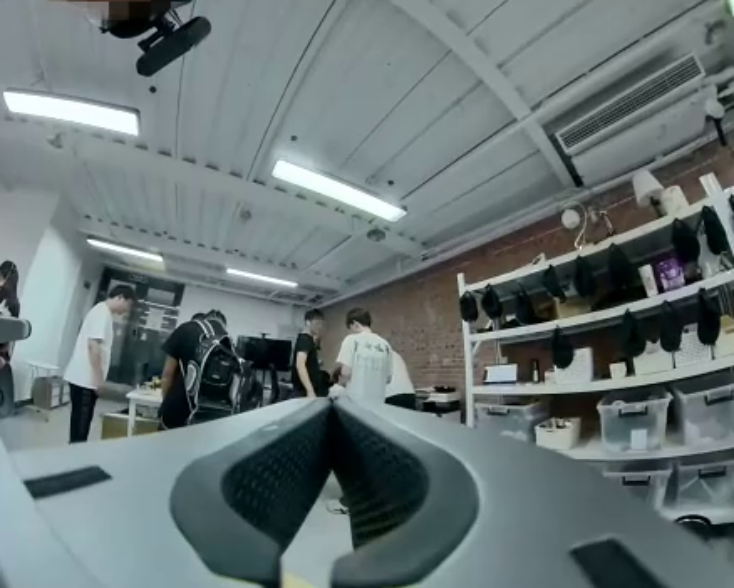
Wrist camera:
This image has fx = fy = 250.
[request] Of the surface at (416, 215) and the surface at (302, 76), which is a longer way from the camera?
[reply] the surface at (416, 215)
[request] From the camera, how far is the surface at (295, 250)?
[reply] 3.91 metres
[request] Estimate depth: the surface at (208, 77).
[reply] 1.17 metres
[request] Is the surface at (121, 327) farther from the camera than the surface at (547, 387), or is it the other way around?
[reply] the surface at (121, 327)
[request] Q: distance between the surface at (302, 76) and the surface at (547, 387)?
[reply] 2.66 metres
